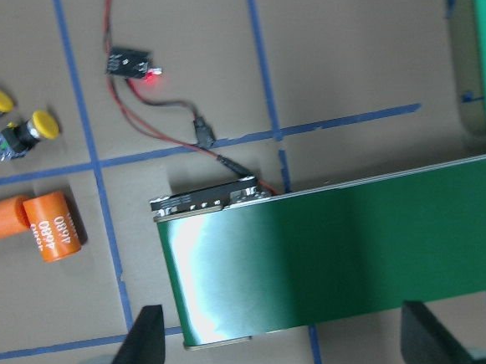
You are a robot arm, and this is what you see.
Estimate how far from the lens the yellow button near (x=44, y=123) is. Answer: Around 48.0 cm.
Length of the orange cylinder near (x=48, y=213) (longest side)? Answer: Around 7.9 cm.
